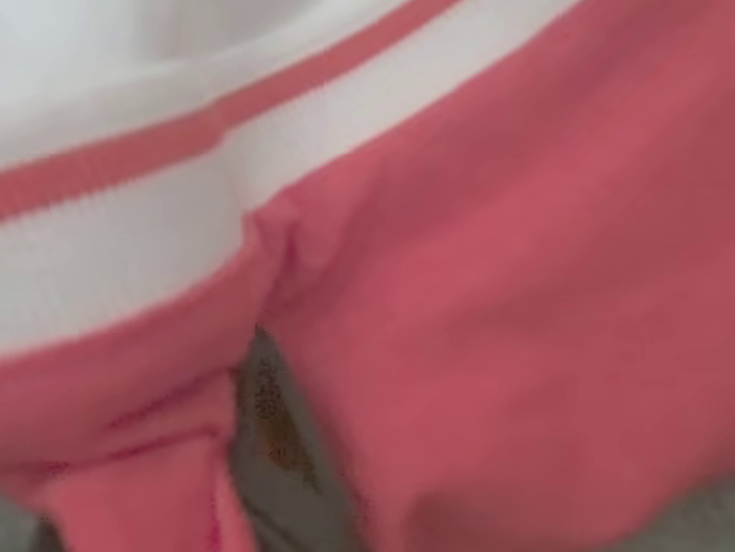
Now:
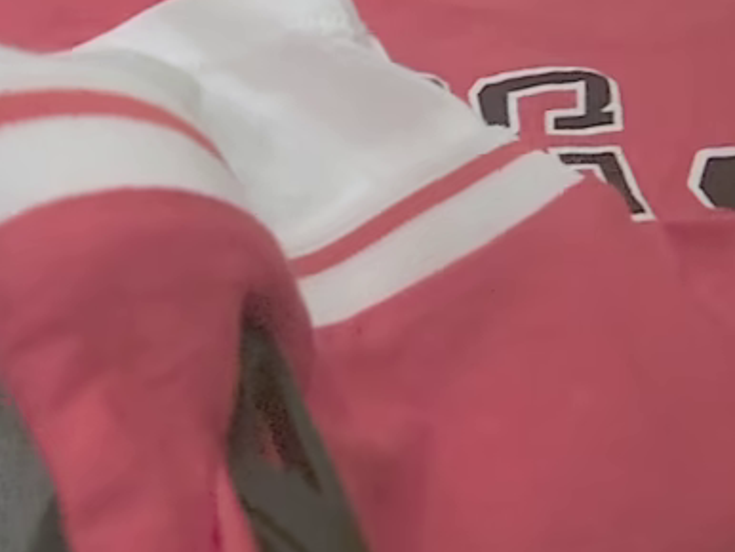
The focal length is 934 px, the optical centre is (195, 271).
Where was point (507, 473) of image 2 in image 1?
out of view
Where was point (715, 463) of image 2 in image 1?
out of view
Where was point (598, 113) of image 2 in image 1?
out of view
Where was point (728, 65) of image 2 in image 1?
out of view
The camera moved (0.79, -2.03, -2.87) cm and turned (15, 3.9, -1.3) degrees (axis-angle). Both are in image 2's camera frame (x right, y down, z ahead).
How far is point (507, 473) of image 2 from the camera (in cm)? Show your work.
Same point in image 1: out of view, so can't triangulate
Depth by eye ~ 13.2 cm
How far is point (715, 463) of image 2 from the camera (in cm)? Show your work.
Same point in image 1: out of view, so can't triangulate
Depth by eye ~ 13.9 cm
